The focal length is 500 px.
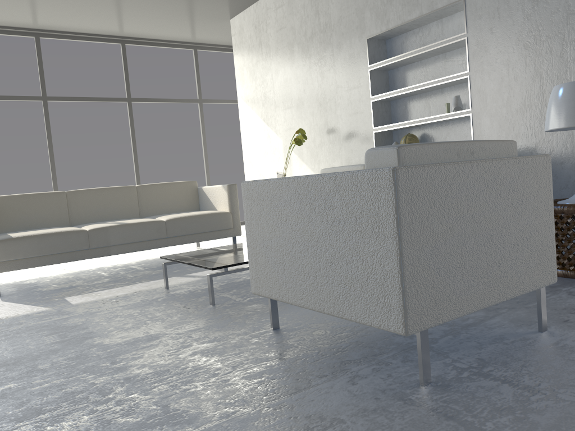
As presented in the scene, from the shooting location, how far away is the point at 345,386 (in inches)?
54.4

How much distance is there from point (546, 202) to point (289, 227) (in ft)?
2.80

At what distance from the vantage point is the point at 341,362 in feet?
5.13

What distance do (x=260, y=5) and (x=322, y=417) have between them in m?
4.89

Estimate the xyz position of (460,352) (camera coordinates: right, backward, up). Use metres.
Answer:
(0.54, -1.56, -0.43)

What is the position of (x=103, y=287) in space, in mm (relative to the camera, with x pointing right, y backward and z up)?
(-1194, -3224, -464)

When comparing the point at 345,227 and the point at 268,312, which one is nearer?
the point at 345,227

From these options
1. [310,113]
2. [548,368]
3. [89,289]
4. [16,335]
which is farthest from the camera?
[310,113]

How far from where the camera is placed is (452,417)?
1.16 metres

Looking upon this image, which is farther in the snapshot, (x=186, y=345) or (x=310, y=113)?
(x=310, y=113)

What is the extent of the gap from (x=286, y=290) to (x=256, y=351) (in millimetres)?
237

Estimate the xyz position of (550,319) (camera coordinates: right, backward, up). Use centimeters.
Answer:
(95, -179, -38)

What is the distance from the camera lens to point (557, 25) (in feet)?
9.23

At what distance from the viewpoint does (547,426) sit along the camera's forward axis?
109 centimetres

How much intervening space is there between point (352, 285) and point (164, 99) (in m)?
5.57

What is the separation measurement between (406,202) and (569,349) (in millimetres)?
739

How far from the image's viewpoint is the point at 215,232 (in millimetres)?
4057

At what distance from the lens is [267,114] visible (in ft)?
17.7

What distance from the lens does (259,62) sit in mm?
5395

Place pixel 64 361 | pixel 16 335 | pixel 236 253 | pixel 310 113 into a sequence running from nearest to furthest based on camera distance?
pixel 64 361
pixel 16 335
pixel 236 253
pixel 310 113

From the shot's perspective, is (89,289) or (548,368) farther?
(89,289)

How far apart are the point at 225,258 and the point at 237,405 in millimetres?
1401

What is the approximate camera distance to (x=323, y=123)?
462cm
